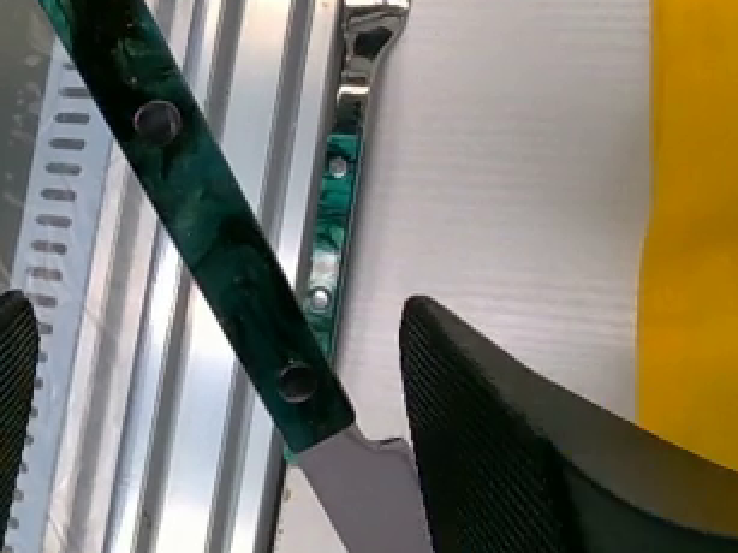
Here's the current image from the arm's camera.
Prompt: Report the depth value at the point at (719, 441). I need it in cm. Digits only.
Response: 28.9

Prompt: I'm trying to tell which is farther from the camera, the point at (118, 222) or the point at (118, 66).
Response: point at (118, 222)

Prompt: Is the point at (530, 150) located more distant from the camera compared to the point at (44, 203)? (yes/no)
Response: No

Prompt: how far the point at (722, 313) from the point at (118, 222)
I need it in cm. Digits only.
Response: 21.4

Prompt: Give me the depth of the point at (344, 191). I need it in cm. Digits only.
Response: 32.7

